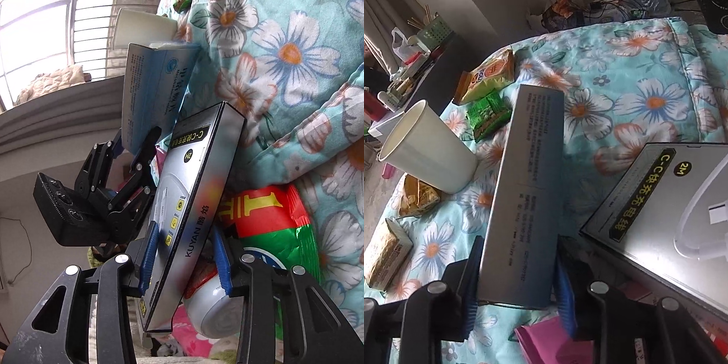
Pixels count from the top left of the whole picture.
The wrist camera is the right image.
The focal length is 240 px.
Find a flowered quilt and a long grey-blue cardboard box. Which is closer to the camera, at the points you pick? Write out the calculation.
Flowered quilt: at (649, 87), depth: about 18.2 cm
Long grey-blue cardboard box: at (527, 192), depth: about 11.4 cm
Comparison: 11.4 < 18.2
Closer: long grey-blue cardboard box
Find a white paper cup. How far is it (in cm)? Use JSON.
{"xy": [430, 149], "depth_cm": 20.2}
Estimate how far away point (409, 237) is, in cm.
25.8
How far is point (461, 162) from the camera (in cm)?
23.2
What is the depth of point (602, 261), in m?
0.134
